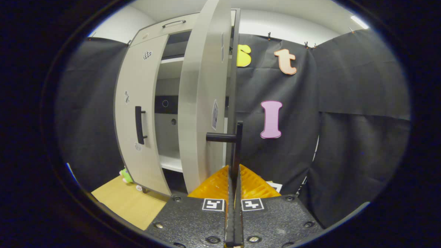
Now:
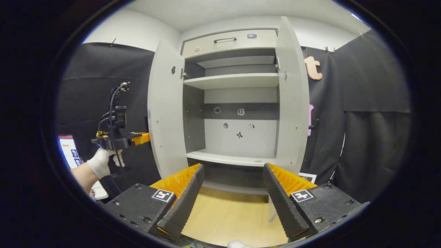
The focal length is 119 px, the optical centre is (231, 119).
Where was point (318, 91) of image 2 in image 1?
[289, 87]
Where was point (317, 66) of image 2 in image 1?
[292, 60]
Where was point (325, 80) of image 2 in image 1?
[300, 75]
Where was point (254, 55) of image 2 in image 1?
hidden
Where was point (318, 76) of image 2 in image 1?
[291, 70]
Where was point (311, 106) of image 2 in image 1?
[279, 104]
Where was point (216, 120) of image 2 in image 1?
[165, 115]
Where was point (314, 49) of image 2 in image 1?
[290, 43]
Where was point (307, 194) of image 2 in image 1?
on the gripper
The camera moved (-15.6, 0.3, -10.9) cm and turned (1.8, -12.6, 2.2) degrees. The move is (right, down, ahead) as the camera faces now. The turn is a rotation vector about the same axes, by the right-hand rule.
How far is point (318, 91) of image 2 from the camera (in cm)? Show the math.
Match in image 1: (289, 87)
Lens distortion: too large to triangulate
Depth ~ 82.1 cm
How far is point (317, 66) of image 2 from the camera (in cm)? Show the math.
Match in image 1: (292, 60)
Lens distortion: too large to triangulate
Depth ~ 79.3 cm
